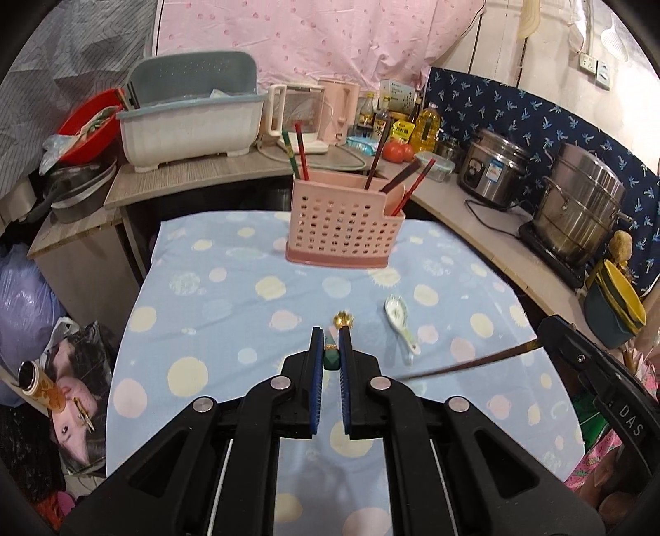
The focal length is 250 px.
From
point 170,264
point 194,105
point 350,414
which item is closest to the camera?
point 350,414

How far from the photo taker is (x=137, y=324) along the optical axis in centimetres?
27.0

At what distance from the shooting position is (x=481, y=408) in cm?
26.4

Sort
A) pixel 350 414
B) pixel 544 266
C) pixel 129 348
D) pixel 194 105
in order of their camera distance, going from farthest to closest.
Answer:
1. pixel 544 266
2. pixel 194 105
3. pixel 129 348
4. pixel 350 414

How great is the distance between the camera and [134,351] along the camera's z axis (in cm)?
24.1

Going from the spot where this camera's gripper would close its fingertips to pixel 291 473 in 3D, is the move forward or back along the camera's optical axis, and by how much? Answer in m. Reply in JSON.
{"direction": "forward", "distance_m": 0.057}

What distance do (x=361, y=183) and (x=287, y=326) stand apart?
0.258 metres

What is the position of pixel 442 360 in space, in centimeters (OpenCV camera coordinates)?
(16.0, 13.1, 32.2)

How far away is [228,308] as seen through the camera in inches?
13.03

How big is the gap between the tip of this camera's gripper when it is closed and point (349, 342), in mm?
27

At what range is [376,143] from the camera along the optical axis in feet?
3.127

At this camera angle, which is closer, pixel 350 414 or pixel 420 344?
pixel 350 414

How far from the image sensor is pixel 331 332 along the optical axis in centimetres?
33.3

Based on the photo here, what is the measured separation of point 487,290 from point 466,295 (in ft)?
0.242

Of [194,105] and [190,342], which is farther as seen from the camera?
[194,105]

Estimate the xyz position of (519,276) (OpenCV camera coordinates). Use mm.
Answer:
(442, 21, 477)

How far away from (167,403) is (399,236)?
0.537 meters

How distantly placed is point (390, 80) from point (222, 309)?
1.265 meters

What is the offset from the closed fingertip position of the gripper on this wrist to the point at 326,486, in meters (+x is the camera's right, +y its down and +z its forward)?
(-0.004, 0.181, 0.052)

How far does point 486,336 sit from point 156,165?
0.832 meters

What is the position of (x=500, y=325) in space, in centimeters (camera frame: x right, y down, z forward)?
(31.5, 10.7, 39.0)

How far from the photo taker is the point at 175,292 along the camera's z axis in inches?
12.94

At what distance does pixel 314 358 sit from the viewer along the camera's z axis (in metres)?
0.094

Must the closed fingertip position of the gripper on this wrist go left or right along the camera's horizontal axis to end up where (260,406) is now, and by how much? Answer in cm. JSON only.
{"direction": "left", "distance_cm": 2.1}

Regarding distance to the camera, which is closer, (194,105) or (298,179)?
(298,179)

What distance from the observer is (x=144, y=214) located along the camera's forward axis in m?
0.530

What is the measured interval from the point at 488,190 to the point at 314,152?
0.619 metres
